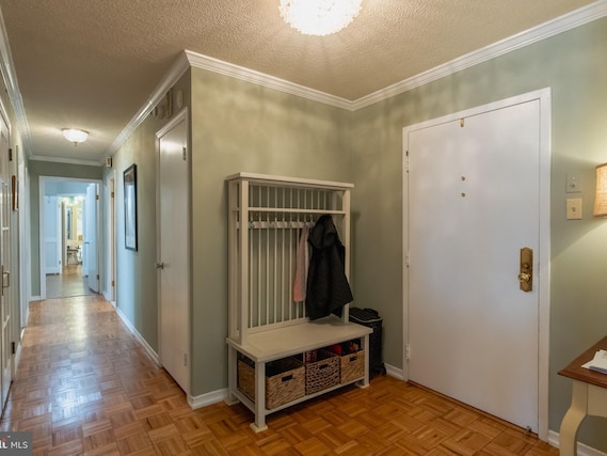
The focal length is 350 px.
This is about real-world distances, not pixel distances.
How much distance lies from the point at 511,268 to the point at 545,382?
2.13 ft

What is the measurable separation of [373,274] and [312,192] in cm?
87

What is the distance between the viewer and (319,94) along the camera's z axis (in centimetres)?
297

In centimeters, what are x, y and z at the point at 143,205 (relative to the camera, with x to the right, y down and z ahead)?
(-163, -23, 353)

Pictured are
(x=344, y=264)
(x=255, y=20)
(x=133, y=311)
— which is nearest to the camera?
(x=255, y=20)

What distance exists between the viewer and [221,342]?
2476mm

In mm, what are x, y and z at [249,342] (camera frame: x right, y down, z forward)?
(-366, 765, 2340)

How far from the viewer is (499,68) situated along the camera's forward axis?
218 centimetres

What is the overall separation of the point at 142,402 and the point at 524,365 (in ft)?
8.19

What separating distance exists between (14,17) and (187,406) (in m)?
2.53

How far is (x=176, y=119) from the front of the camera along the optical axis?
256cm

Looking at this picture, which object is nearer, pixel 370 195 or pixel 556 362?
pixel 556 362

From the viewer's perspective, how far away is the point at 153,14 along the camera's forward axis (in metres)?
1.84

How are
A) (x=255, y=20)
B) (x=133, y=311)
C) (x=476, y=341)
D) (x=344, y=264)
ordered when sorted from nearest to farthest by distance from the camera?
1. (x=255, y=20)
2. (x=476, y=341)
3. (x=344, y=264)
4. (x=133, y=311)

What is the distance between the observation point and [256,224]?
8.13 ft

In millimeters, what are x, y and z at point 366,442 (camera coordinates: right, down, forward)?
(358, 1223, 2000)

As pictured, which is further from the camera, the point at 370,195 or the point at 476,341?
the point at 370,195

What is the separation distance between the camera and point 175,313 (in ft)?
8.85

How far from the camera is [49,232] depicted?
29.0 feet

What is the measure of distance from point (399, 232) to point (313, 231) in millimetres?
689

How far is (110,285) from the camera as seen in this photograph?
5311 mm

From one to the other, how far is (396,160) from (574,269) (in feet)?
4.55

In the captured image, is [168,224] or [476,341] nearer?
[476,341]
